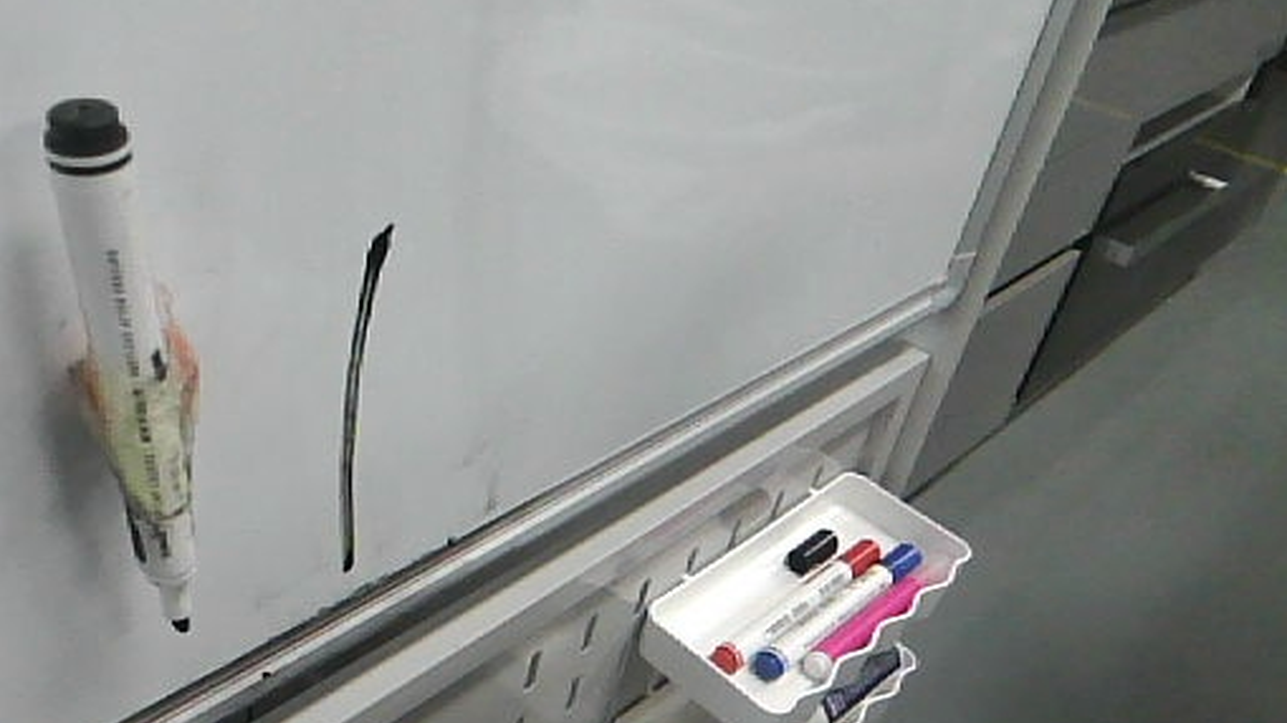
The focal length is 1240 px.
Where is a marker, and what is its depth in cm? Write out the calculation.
Location: (142, 413)
Edges: (93, 372), (170, 356)
Apparent size = sqrt((170 - 93)**2 + (372 - 356)**2) = 79 px
Real size ~ 1.6 cm
Distance = focal length * real size / apparent size = 1240 * 1.6 / 79 = 25.1 cm
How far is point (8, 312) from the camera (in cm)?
25.4
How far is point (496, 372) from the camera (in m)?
0.393
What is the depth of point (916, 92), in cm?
50.5
